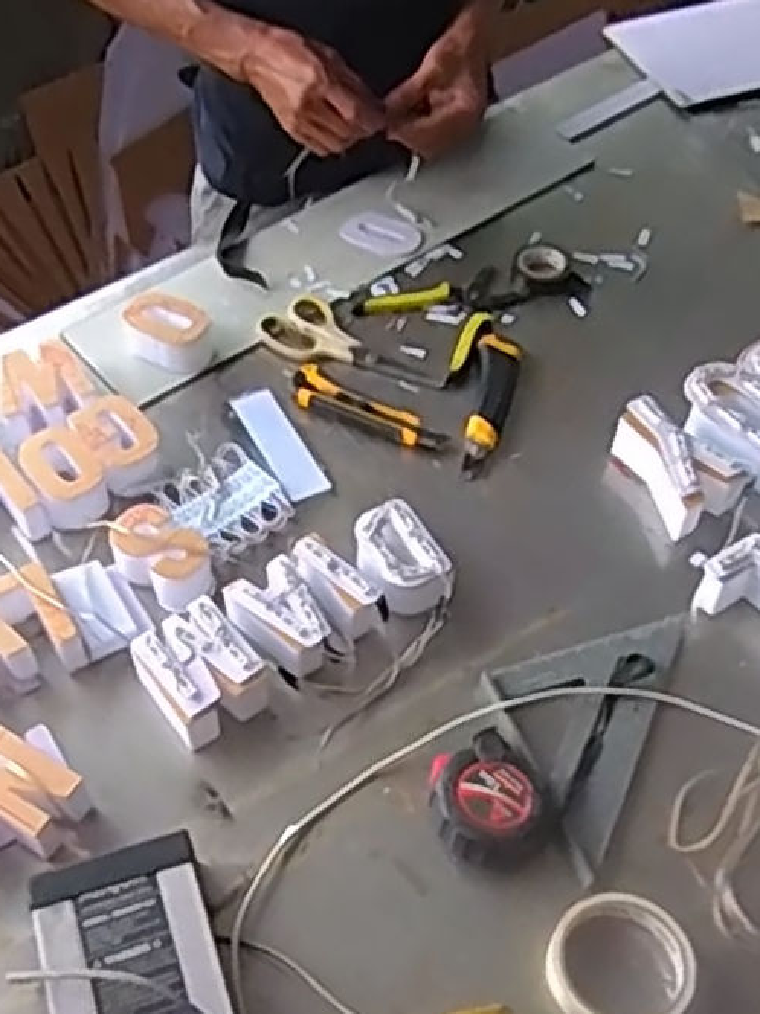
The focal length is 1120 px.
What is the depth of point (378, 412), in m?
1.02
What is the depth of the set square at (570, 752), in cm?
84.1
